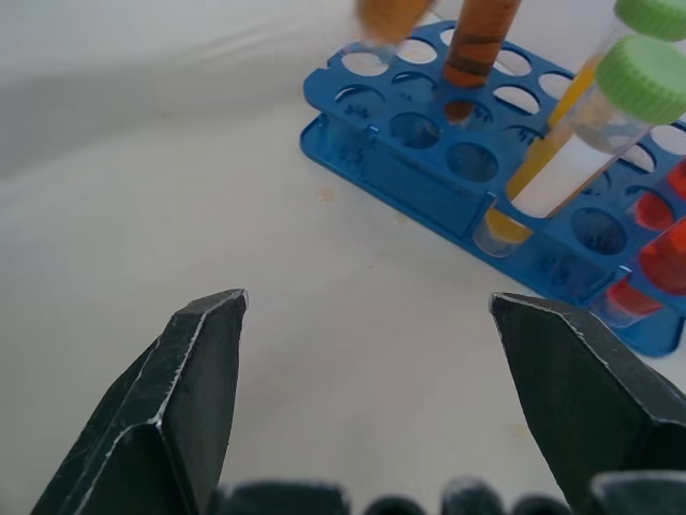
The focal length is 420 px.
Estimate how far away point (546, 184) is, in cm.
19.4
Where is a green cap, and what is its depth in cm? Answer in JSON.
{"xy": [641, 72], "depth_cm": 14.4}
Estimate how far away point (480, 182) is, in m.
0.23
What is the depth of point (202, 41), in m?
0.32
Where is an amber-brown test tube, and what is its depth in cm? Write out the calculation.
Position in the image: (485, 21)
Opposite edges: (455, 30), (500, 48)
Apparent span = √((500 - 455)² + (48 - 30)²) = 48 px
True span ≈ 2.7 cm
Distance from the camera = focal length · true span / apparent span = 420 · 2.7 / 48 = 23.6 cm
